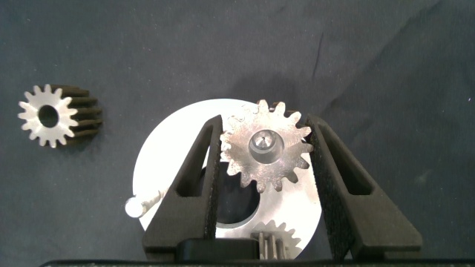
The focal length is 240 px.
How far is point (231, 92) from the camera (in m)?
0.17
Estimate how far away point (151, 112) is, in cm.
17.6
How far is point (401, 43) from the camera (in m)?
0.15
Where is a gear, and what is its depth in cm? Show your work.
Location: (263, 147)
Edge pixels: (262, 100), (269, 182)
Span in pixels = sqrt((269 - 262)**2 + (182 - 100)**2) = 82 px
Actual span ~ 3.6 cm
Depth = focal length * actual span / span in pixels = 240 * 3.6 / 82 = 10.5 cm
